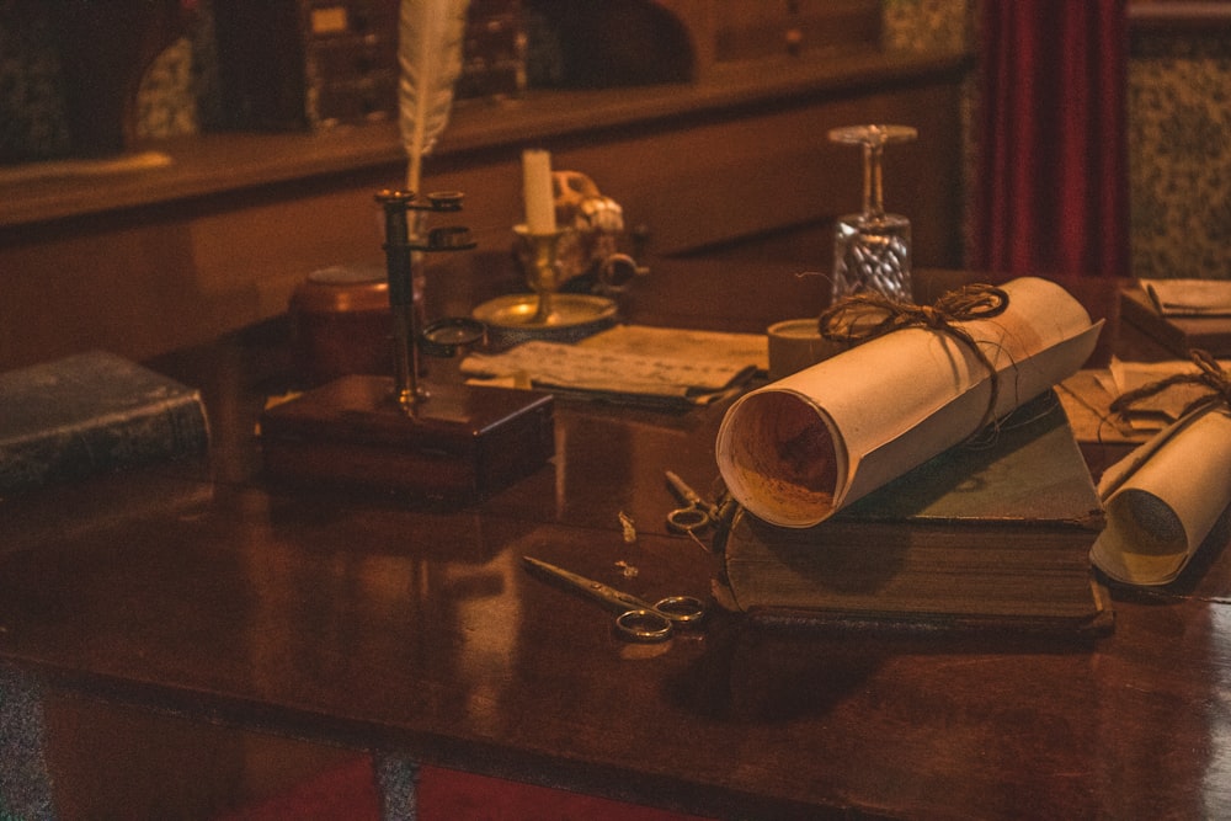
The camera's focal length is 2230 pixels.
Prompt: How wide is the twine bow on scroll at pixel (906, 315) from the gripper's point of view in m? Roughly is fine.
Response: 0.1

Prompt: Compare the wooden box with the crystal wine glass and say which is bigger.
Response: wooden box

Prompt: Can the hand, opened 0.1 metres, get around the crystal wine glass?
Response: yep

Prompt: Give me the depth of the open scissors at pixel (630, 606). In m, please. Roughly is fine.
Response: 1.4

